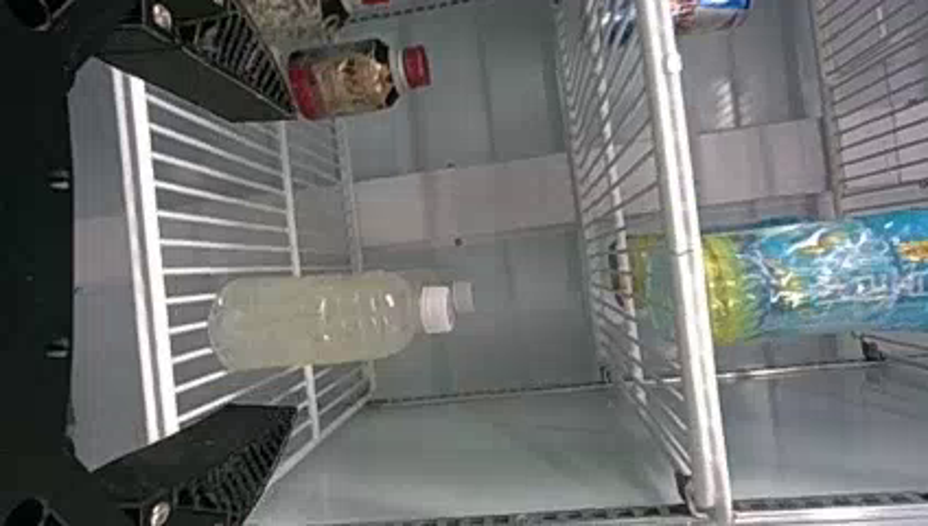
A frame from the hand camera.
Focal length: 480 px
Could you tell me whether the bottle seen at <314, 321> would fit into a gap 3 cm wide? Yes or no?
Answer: No
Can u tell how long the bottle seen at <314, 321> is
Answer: Around 15.9 cm
